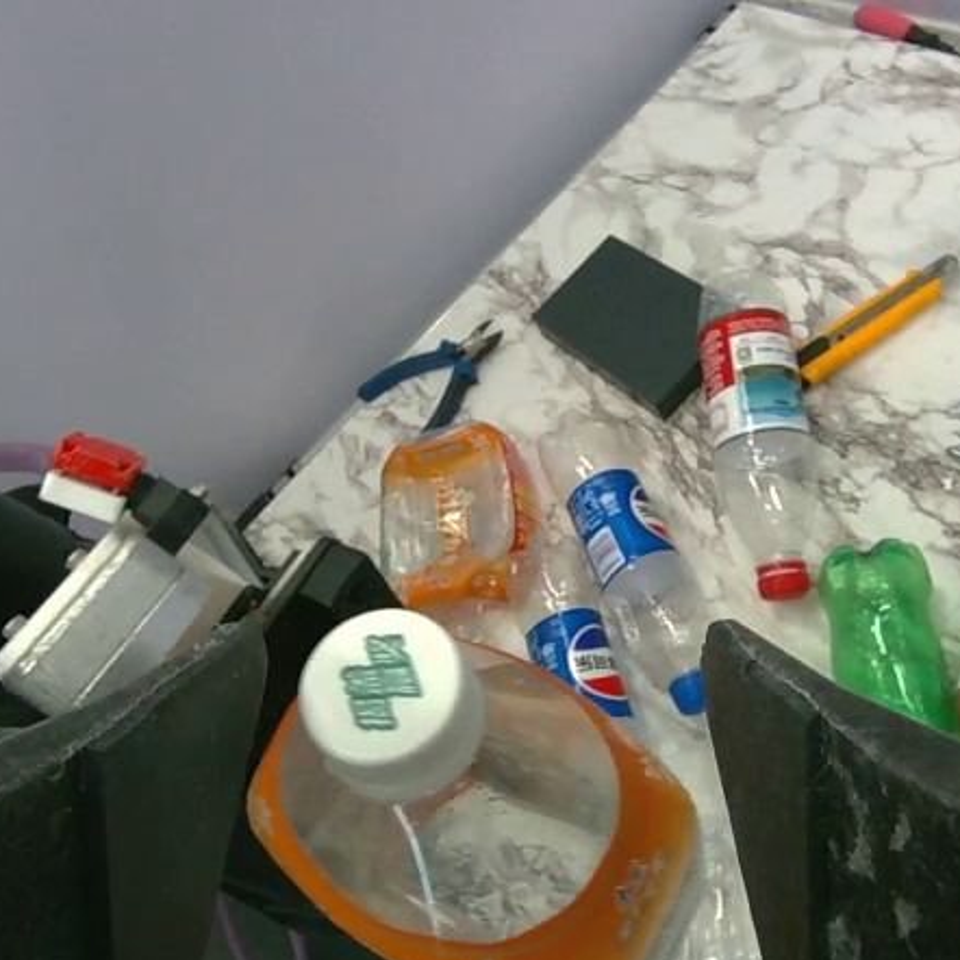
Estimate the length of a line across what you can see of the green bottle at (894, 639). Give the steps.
Real size ≈ 5.5 cm
Opposite edges: (832, 651), (934, 633)
Apparent size = sqrt((934 - 832)^2 + (651 - 633)^2) = 104 px
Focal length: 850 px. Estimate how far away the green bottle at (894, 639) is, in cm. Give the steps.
Distance from the camera = focal length * real size / apparent size = 850 * 5.5 / 104 = 45.0 cm
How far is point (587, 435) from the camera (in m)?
0.61
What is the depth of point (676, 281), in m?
0.67
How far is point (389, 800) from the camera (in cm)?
16.2
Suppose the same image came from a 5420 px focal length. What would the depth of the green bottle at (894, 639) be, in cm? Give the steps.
Distance from the camera = focal length * real size / apparent size = 5420 * 5.5 / 104 = 286.6 cm
